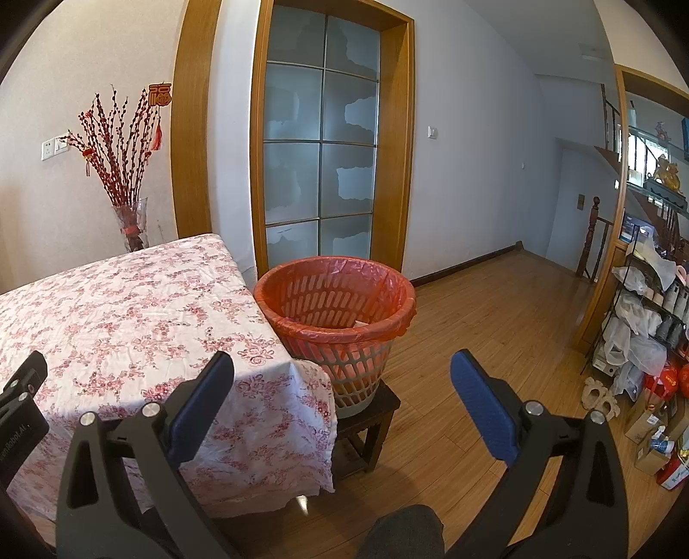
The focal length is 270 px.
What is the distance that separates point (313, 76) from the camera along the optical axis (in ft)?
4.106

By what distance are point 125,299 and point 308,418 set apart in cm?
38.7

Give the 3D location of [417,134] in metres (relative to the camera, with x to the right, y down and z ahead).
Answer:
(0.502, -0.983, 1.525)

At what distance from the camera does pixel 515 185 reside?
8.523 ft

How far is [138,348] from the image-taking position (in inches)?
10.34

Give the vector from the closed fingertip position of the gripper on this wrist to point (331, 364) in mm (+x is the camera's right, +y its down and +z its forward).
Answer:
(-18, 88, 254)

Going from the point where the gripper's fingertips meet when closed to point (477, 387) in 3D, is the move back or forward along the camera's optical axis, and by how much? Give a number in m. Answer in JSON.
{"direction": "back", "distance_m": 0.045}

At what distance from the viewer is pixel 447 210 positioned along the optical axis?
6.521ft

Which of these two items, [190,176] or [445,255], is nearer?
[190,176]

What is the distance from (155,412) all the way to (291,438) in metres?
0.327

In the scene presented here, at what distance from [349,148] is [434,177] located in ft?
2.165

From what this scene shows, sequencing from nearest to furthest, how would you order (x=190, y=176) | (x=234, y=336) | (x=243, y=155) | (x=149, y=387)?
(x=149, y=387) → (x=234, y=336) → (x=190, y=176) → (x=243, y=155)

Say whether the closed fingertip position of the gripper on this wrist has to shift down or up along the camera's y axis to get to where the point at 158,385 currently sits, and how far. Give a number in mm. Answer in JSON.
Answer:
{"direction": "down", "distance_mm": 76}

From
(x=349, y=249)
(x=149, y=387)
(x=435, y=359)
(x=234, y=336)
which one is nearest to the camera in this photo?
(x=149, y=387)

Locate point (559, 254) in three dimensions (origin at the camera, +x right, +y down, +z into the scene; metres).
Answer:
(3.779, -0.462, 3.452)

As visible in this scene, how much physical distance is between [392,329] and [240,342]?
0.679 ft

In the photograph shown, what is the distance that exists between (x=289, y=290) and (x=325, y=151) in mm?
1301

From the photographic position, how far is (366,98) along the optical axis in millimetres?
1507

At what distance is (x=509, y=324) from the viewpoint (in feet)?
5.343

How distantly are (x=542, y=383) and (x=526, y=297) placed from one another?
45.73 inches

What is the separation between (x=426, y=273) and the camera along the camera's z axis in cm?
214.9

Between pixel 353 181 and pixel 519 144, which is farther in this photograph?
pixel 519 144

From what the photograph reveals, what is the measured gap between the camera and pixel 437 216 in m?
1.950

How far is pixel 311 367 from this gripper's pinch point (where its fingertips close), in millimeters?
201

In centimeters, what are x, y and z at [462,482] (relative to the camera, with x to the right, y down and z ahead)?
(43.9, 74.1, 68.6)

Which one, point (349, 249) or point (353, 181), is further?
point (349, 249)

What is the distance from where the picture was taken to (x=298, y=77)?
3.977 ft
